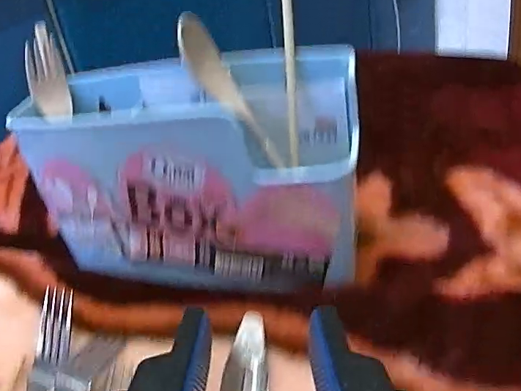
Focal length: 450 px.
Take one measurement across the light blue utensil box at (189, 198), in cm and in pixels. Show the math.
Actual size ≈ 12.9 cm
Endpoints: (178, 62), (197, 286)
Size in pixels = √((197 − 178)² + (286 − 62)²) = 225 px
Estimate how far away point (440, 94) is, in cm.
38.0
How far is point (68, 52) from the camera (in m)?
0.724
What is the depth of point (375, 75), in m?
0.424
